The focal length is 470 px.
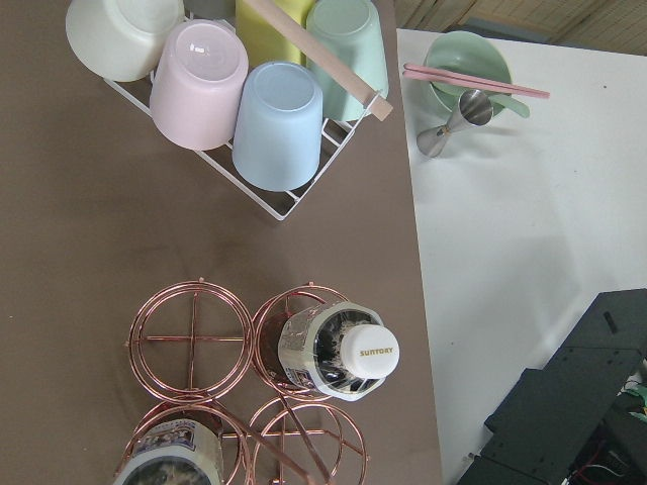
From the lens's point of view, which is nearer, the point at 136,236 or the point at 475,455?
the point at 136,236

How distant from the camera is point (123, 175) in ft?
1.476

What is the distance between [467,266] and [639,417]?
0.916 feet

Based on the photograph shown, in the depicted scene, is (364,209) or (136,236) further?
(364,209)

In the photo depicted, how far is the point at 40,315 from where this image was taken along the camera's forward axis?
16.14 inches

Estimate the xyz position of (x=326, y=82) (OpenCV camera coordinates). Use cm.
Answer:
(0.2, -13.5, 39.1)

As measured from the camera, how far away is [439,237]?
643 mm

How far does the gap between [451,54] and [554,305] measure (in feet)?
1.269

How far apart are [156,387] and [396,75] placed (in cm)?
42.2

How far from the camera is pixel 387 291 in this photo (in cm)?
49.9

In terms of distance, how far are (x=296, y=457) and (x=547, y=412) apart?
298 mm

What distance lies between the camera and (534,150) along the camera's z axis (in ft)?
2.339

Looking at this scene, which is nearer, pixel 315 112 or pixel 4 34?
pixel 315 112

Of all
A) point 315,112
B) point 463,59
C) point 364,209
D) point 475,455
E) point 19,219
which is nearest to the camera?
point 315,112

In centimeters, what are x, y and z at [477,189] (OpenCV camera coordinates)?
(22.0, -8.0, 67.3)

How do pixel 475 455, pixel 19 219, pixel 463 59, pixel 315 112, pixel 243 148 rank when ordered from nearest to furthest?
pixel 315 112
pixel 243 148
pixel 19 219
pixel 475 455
pixel 463 59

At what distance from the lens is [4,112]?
1.415ft

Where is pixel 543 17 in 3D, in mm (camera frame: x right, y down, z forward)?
(716, -744, 1530)

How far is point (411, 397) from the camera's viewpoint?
484mm

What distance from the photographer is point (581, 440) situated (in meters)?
0.469

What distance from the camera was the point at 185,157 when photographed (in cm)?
46.9

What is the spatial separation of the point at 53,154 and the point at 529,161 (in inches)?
24.53

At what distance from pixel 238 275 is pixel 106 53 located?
0.220 meters
